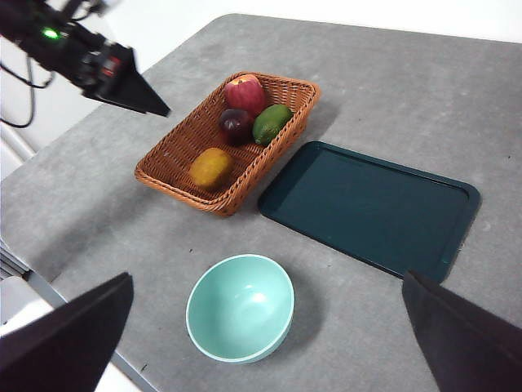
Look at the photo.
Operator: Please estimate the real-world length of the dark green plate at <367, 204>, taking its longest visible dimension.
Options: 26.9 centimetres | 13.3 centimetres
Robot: 26.9 centimetres
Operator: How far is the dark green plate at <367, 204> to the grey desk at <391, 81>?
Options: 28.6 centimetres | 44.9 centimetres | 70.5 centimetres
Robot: 28.6 centimetres
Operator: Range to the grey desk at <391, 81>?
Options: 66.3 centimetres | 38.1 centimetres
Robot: 66.3 centimetres
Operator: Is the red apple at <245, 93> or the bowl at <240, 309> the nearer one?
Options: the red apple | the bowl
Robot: the bowl
